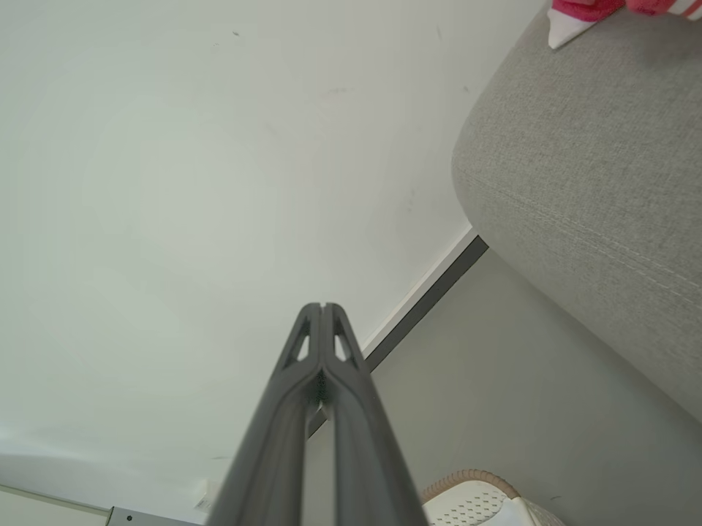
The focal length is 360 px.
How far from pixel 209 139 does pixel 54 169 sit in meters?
0.26

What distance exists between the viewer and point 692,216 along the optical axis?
0.17 meters

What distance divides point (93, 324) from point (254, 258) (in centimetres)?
36.2

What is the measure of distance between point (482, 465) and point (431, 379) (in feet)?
0.66

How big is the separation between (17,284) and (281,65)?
24.74 inches

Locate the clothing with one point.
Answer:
(598, 5)

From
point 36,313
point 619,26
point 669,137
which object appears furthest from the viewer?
point 36,313

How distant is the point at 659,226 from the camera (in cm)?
18.8

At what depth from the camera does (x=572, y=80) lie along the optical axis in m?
0.27

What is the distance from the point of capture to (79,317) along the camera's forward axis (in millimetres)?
662

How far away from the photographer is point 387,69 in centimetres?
58.6

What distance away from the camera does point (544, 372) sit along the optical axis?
0.55m

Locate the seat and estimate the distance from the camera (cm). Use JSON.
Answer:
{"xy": [627, 146], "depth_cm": 21.3}

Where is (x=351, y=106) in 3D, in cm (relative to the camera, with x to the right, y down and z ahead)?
(-0.2, -25.4, 59.8)

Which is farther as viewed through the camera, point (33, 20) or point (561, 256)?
point (33, 20)

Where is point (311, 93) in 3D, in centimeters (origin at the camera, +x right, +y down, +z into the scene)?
(-6.4, -26.8, 57.8)

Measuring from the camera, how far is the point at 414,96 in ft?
2.00

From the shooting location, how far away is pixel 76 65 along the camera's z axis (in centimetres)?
50.1

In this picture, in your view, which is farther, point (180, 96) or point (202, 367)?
point (202, 367)
